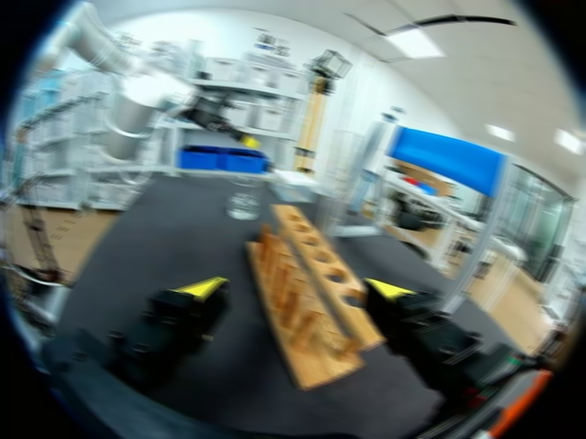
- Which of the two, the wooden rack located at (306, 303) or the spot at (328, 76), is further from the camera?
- The spot at (328, 76).
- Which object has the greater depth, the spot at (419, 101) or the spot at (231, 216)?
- The spot at (419, 101) is further.
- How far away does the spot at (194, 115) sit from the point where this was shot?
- It's 35.5 centimetres away.
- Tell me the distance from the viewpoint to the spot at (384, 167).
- Looks like 39.2 centimetres.
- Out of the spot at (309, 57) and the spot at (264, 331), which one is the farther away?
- the spot at (309, 57)
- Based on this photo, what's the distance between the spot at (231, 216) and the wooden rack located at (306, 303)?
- 28.3 centimetres
